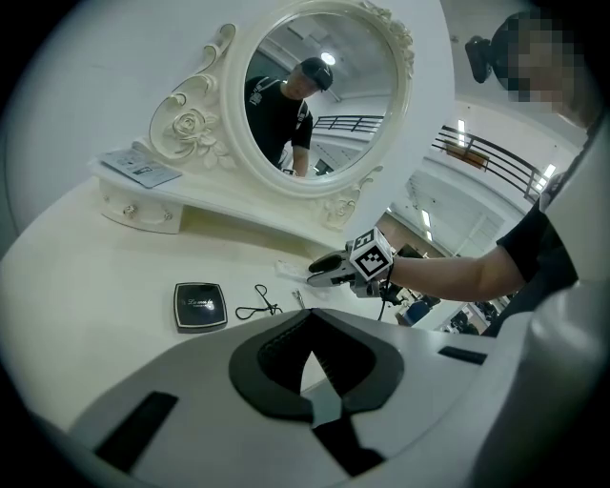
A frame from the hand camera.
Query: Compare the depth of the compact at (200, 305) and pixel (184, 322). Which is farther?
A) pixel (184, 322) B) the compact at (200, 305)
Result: B) the compact at (200, 305)
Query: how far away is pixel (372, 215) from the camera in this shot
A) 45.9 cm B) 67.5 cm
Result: B) 67.5 cm
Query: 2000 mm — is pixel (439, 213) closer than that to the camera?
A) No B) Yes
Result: A) No
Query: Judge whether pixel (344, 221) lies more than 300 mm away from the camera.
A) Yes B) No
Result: A) Yes
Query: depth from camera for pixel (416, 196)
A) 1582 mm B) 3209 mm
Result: B) 3209 mm
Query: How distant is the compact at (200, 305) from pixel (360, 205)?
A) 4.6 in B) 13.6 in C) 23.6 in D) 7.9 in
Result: C) 23.6 in
